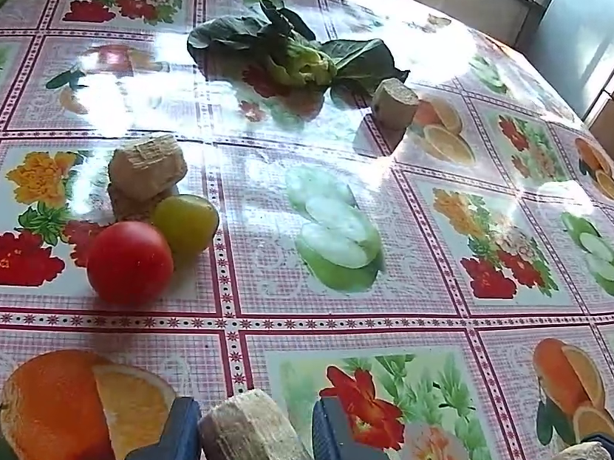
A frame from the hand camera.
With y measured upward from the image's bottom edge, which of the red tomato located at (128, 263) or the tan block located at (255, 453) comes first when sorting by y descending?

The red tomato

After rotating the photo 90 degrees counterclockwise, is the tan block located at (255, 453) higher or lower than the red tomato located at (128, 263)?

Higher

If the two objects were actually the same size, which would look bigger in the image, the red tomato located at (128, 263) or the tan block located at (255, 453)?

The tan block

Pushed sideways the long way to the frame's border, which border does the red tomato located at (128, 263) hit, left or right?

Right

